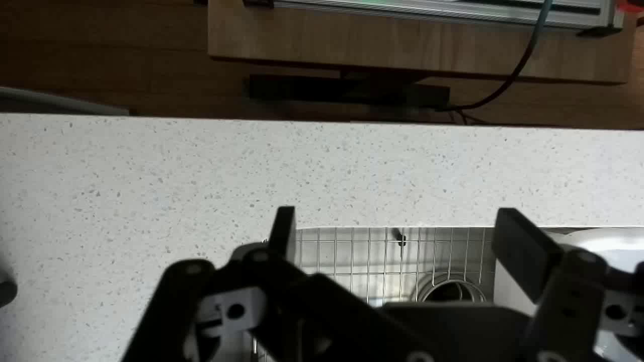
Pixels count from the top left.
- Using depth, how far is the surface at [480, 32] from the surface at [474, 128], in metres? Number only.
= 0.280
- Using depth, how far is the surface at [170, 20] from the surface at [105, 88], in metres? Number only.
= 0.305
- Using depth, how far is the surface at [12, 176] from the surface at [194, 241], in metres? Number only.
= 0.166
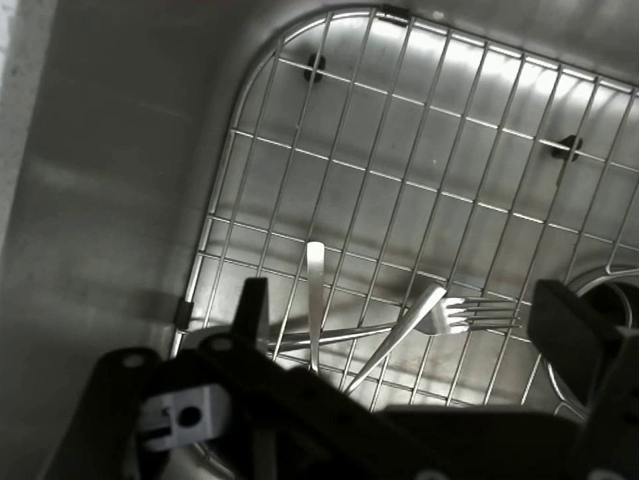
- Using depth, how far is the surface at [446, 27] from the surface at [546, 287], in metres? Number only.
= 0.245
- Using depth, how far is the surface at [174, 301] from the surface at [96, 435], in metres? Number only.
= 0.269
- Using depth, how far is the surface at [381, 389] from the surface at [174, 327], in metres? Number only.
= 0.163
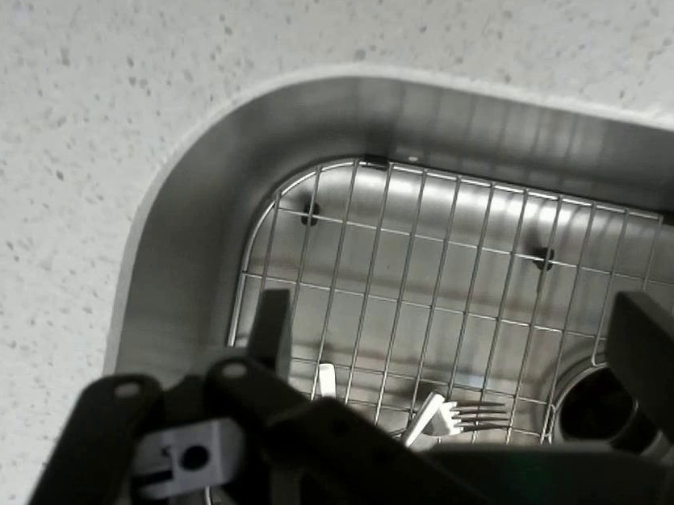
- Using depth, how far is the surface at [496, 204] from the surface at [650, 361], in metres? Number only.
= 0.339
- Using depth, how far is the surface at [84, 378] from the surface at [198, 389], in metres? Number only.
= 0.155
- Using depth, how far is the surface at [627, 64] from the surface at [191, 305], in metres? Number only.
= 0.278
